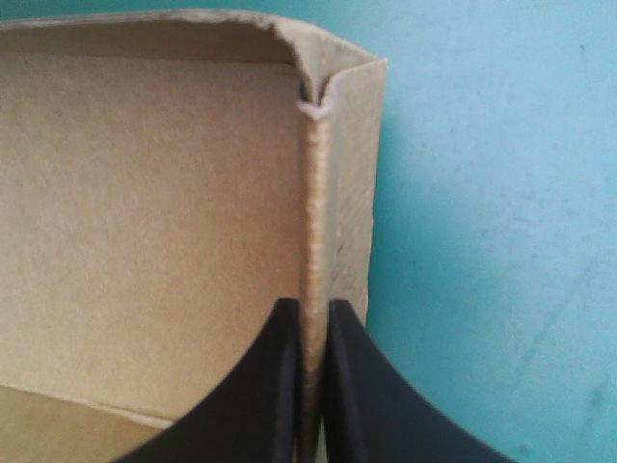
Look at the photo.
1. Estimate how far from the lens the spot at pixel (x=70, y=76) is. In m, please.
0.206 metres
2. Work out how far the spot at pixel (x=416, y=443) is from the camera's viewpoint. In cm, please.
6.4 centimetres
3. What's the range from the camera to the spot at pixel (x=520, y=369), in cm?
20.6 centimetres
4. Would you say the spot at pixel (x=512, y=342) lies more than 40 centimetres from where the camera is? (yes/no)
no
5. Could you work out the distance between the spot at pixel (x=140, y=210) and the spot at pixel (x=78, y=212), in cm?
3.5 centimetres
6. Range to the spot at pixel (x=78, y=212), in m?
0.227 metres
